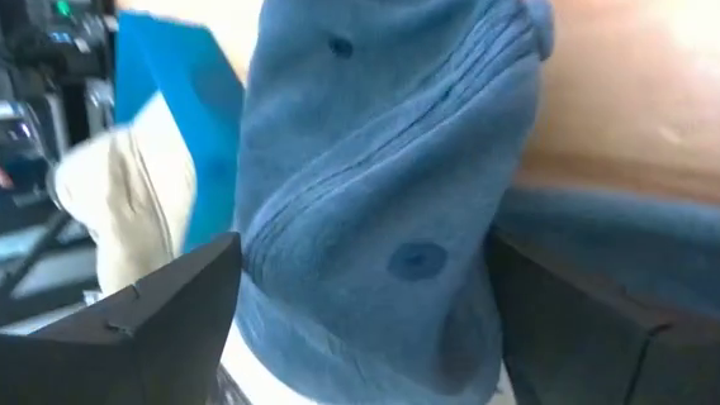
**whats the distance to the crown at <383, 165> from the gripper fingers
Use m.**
0.024 m

